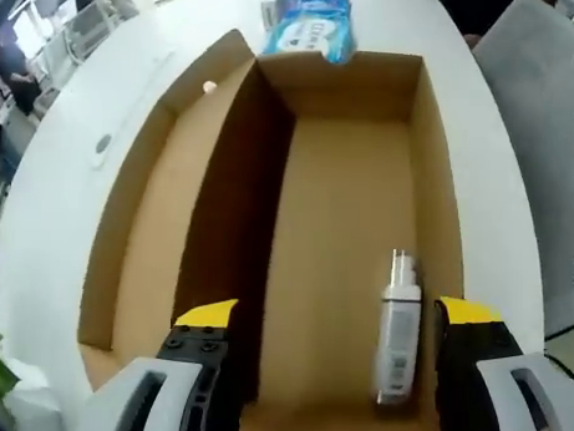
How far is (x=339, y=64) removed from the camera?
0.202 m

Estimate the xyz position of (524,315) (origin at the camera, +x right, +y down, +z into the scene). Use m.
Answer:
(0.203, 0.101, 0.151)

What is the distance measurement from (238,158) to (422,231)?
0.511ft

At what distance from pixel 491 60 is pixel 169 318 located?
48.5 centimetres

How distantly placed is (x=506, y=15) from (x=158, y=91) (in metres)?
0.581

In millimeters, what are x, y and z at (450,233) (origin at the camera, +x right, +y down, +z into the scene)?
(89, 12, 125)

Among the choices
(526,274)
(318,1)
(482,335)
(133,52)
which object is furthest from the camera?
(133,52)

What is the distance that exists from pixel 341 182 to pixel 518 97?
28.2 centimetres

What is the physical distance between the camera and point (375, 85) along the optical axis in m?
0.216

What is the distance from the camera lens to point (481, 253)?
0.185m

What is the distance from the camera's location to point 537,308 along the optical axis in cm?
14.8

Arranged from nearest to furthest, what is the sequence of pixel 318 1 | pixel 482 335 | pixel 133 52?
pixel 482 335 → pixel 318 1 → pixel 133 52

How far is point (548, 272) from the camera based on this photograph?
0.169m

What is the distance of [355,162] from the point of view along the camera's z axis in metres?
0.244

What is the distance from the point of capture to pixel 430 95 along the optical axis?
0.525 ft

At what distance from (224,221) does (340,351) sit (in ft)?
0.431

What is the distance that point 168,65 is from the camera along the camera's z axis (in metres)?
0.414

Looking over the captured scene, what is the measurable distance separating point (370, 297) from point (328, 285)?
0.115 ft

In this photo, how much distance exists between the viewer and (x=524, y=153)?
0.223 metres

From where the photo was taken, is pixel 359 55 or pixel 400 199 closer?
pixel 359 55

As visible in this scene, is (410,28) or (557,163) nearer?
(557,163)

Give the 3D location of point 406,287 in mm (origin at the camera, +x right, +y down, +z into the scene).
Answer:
(81, 52, 165)
